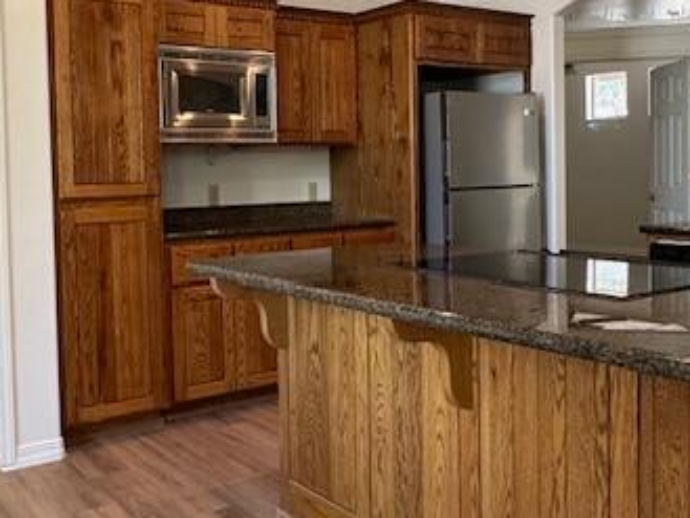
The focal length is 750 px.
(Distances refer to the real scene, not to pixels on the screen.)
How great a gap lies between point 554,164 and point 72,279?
3.11 m

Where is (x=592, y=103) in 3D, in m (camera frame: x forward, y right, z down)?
(7.29, 2.36, -1.50)

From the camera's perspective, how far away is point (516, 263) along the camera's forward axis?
7.78ft

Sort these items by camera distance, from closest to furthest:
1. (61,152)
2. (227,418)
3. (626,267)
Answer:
(626,267) < (61,152) < (227,418)

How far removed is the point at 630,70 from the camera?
7.00 meters

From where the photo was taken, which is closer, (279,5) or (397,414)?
(397,414)

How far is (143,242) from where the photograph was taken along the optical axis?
3.64 metres

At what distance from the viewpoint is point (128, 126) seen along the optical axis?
3.54 metres

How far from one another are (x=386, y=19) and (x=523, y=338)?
3.47 metres

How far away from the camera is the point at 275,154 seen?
4800 mm

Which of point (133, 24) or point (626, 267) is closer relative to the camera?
point (626, 267)

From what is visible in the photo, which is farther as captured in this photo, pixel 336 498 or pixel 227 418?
pixel 227 418

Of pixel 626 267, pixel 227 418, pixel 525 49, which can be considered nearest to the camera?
pixel 626 267

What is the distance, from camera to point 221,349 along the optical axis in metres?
4.01

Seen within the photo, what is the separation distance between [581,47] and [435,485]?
5745 mm

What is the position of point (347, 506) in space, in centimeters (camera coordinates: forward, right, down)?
(252, 0, 80)

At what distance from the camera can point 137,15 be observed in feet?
11.5

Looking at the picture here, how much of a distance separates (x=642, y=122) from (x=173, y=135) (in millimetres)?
4865

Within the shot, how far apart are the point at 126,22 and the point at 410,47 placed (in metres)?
1.72

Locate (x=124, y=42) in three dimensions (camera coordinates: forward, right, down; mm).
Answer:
(3494, -1066, -1045)

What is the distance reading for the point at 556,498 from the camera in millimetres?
1876

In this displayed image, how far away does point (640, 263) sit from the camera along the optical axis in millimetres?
2390

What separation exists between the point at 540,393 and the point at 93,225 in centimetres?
235
